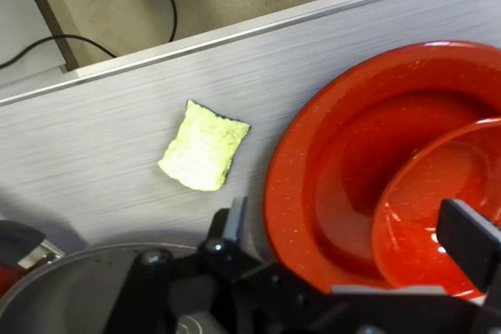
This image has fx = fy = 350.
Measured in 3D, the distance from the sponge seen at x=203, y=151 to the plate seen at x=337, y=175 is 0.12 meters.
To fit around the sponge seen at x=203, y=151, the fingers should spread 0.05 meters.
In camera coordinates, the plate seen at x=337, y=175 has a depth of 0.30 meters.
